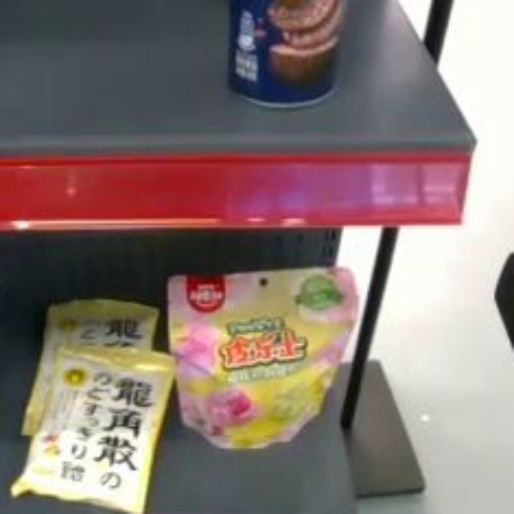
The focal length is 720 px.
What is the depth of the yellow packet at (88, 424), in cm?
75.9
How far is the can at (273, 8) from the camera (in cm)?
39.2
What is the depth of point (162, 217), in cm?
40.0
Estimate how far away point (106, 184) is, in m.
0.394
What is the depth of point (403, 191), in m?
0.397
